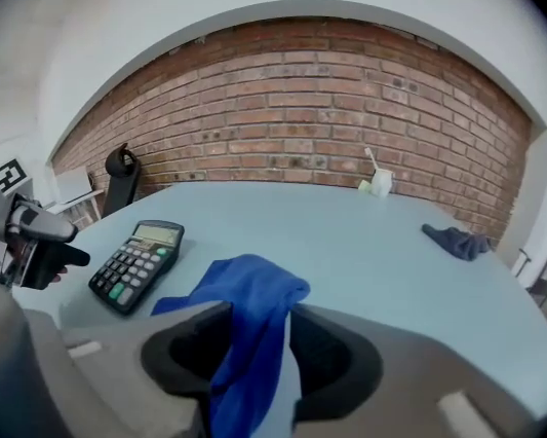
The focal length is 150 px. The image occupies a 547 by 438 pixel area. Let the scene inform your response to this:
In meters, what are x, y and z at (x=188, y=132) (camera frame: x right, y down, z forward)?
(-0.393, -0.415, 0.623)

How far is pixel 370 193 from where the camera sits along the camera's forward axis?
0.542m

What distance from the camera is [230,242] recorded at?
27.3 cm

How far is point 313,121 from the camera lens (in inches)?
20.74

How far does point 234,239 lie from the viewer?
280 mm

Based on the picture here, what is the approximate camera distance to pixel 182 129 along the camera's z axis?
0.620m

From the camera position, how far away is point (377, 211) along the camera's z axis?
39.5 cm

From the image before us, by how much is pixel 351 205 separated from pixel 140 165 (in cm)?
91.8

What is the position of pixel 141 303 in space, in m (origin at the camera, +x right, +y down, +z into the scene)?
(-0.169, 0.107, 0.143)

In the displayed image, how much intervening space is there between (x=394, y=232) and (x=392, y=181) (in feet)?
1.246

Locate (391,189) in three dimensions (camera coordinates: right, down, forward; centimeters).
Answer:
(48.5, -12.4, 55.8)

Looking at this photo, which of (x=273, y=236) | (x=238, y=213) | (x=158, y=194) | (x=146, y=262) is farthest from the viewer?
(x=158, y=194)

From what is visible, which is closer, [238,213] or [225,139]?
[238,213]

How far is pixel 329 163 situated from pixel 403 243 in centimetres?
41.2

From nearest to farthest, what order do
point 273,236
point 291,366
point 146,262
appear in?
point 291,366 → point 146,262 → point 273,236

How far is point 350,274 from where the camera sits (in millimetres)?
201

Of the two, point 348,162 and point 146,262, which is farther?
point 348,162

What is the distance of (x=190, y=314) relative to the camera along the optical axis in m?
0.072

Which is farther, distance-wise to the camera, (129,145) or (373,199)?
(129,145)

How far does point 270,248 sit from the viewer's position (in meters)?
0.256

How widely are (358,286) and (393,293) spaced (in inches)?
1.97

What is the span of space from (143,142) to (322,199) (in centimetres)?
99.8

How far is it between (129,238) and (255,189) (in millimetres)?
419
